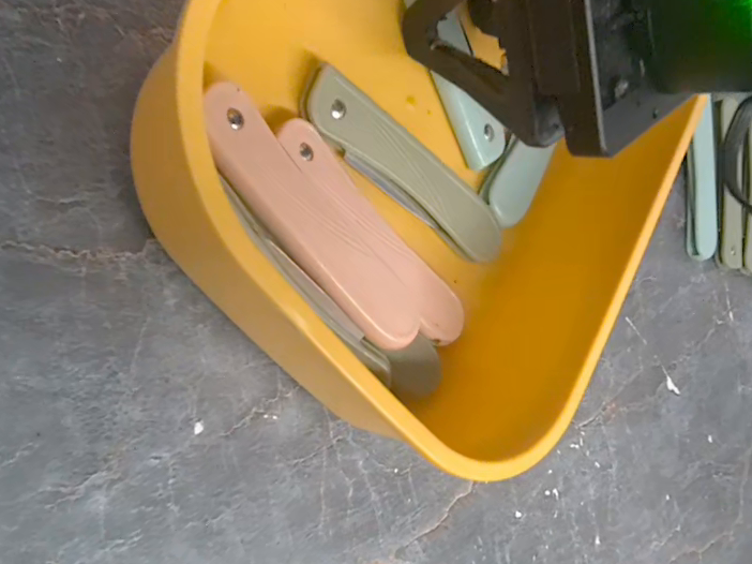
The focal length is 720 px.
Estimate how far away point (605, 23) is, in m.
0.197
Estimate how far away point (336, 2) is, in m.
0.255
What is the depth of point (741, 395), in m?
0.473
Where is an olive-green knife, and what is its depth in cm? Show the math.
Position in the image: (404, 162)
Edge pixels: (309, 88), (500, 251)
Apparent size = sqrt((500 - 309)^2 + (251 - 88)^2) = 251 px
Actual size: about 9.8 cm
Depth = focal length * actual size / apparent size = 720 * 9.8 / 251 = 28.1 cm
